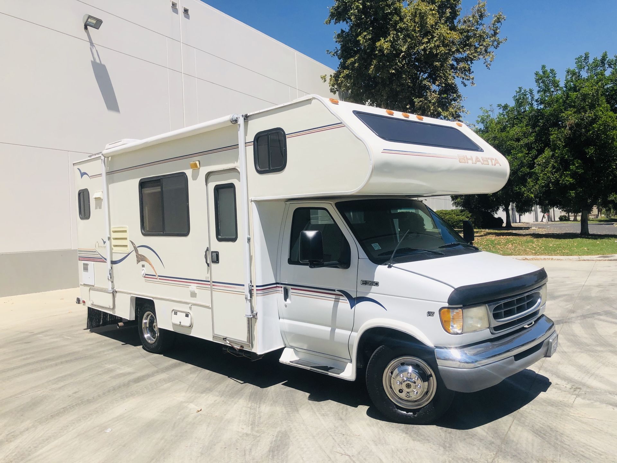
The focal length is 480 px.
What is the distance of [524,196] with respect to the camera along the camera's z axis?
83.7ft

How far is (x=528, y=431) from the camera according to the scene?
4.19 metres

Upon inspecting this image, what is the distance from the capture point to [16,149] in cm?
1278

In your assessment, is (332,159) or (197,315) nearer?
(332,159)

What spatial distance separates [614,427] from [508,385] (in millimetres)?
1142

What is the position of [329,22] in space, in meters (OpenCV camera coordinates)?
(0.91, -9.20, 21.28)

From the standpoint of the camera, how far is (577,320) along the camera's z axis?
806 centimetres

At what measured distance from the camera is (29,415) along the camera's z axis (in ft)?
16.9

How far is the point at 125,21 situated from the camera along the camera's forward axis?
50.0ft

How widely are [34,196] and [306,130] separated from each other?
11195mm

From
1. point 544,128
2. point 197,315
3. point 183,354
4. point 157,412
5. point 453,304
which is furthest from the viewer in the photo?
point 544,128

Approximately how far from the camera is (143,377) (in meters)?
6.21

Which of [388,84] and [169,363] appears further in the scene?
[388,84]

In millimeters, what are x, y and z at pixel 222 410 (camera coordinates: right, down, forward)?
(-891, 1857, 5023)

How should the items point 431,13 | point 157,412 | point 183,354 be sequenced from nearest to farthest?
point 157,412
point 183,354
point 431,13

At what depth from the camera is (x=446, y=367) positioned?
3947 mm

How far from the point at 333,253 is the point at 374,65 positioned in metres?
16.4

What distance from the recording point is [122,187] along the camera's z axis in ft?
24.1

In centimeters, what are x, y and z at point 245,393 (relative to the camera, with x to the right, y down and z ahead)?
(-71, 183, 548)

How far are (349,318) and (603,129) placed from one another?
1940 cm

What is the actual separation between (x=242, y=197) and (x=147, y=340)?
3.34 m

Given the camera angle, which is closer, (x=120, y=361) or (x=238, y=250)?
(x=238, y=250)

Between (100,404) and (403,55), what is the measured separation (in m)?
17.7
